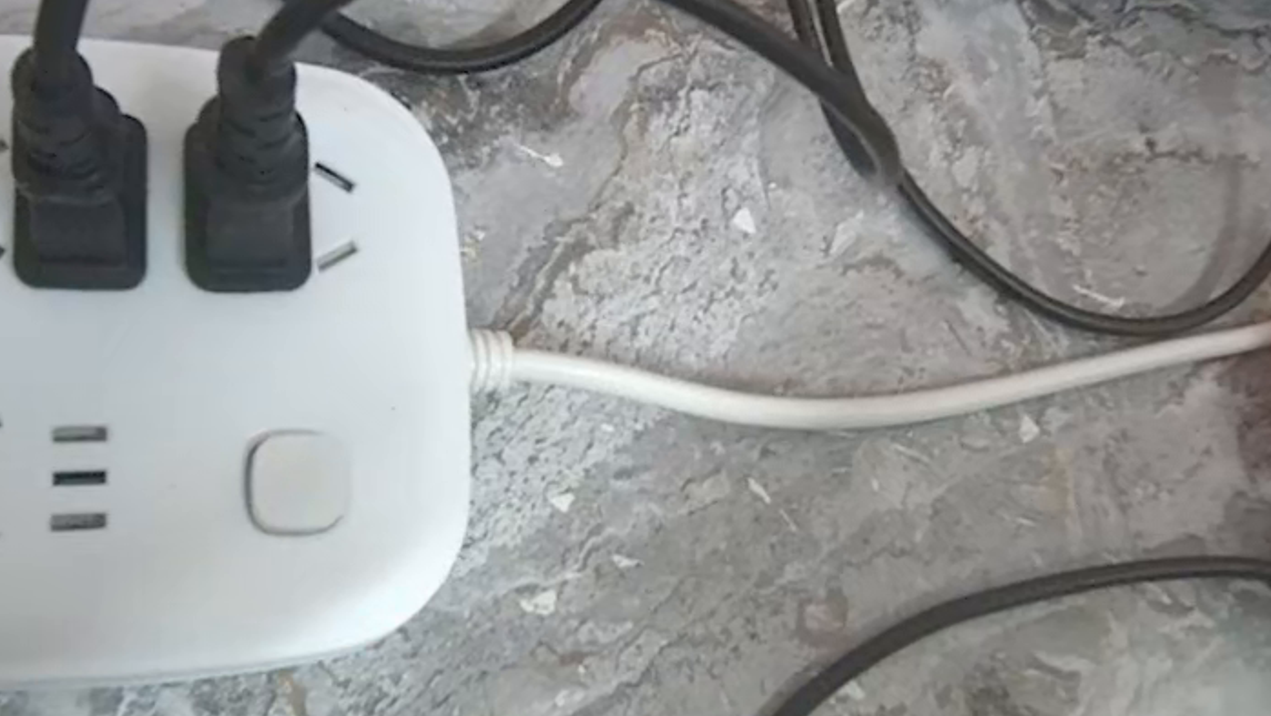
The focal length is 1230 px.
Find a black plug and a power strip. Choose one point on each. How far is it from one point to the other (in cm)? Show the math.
Black plug: pixel (246, 161), depth ≈ 18.0 cm
Power strip: pixel (148, 480), depth ≈ 18.6 cm
Difference across the image ≈ 4.8 cm
Depth difference = 18.6 − 18.0 = 0.6 cm
Straight-line distance = √(difference across the image² + depth difference²) = √(4.8² + 0.6²) = 4.8 cm
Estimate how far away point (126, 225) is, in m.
0.185
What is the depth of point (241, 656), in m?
0.185
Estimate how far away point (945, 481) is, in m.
0.281
